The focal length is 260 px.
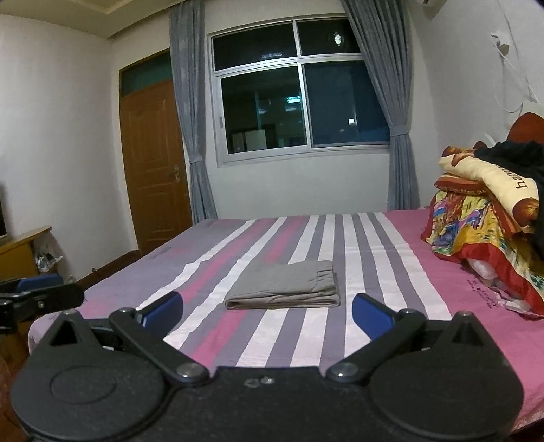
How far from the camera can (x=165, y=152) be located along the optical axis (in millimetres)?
2388

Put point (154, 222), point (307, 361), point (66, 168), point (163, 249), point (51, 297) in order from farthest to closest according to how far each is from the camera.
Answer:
point (154, 222) > point (66, 168) > point (163, 249) > point (307, 361) > point (51, 297)

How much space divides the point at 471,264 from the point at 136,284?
3.815 ft

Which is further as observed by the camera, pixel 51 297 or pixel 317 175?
pixel 317 175

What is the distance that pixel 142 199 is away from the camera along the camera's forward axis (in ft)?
8.357

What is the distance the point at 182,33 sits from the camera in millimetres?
1968

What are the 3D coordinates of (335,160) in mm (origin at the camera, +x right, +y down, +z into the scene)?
(561, -541, 2228)

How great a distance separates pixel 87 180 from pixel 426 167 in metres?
3.200

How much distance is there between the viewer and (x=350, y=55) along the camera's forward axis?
2.006 m

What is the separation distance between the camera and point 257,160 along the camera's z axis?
7.702ft

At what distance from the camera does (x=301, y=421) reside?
0.130ft

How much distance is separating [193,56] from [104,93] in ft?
3.608

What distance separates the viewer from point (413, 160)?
6.692 feet

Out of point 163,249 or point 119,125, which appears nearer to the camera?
point 163,249

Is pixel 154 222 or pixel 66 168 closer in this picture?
pixel 66 168

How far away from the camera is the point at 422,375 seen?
0.046 m

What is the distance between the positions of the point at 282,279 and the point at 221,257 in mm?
392

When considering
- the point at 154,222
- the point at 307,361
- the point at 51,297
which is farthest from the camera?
the point at 154,222

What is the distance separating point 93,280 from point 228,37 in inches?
107.06

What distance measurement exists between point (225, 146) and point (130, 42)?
1.818 m

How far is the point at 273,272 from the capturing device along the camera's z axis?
2.674 feet

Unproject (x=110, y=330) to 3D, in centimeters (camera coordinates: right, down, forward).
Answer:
(-5.8, 3.8, 7.4)

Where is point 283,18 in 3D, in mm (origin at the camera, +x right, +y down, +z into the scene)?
(110, -1984, 1970)
